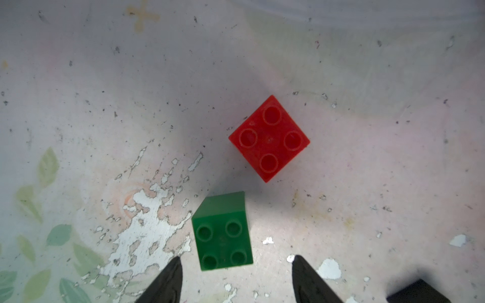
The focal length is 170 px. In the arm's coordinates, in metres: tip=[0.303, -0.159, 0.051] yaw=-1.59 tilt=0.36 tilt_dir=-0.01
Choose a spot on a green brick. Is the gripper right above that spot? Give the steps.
Green brick: pixel (219, 221)
Where the gripper would land: (237, 258)
Gap right in the image ≈ -0.010 m
Gap up in the image ≈ 0.018 m
Image right, in the arm's axes = (cos(yaw), sin(yaw)) = (cos(-1.59), sin(-1.59)) = (-0.019, -1.000)
Image up, in the arm's axes = (-sin(yaw), cos(yaw)) = (1.000, -0.019)
Move = gap right × image right + gap up × image up = -0.010 × (-0.019, -1.000) + 0.018 × (1.000, -0.019) = (0.018, 0.010) m
New position = tip + move = (0.303, -0.159) + (0.018, 0.010) = (0.321, -0.149) m
Distance to move = √(0.018² + 0.010²) = 0.021 m
Lined up (within 0.02 m)? 0.021 ≥ 0.02, so no
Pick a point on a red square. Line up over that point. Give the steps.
Red square: pixel (268, 139)
Where the gripper would land: (237, 258)
Gap right in the image ≈ 0.017 m
Gap up in the image ≈ 0.061 m
Image right, in the arm's axes = (cos(yaw), sin(yaw)) = (cos(-1.59), sin(-1.59)) = (-0.019, -1.000)
Image up, in the arm's axes = (-sin(yaw), cos(yaw)) = (1.000, -0.019)
Move = gap right × image right + gap up × image up = 0.017 × (-0.019, -1.000) + 0.061 × (1.000, -0.019) = (0.061, -0.018) m
New position = tip + move = (0.303, -0.159) + (0.061, -0.018) = (0.364, -0.177) m
Distance to move = √(0.061² + (-0.018)²) = 0.064 m
Already lined up (within 0.02 m)? 0.064 ≥ 0.02, so no
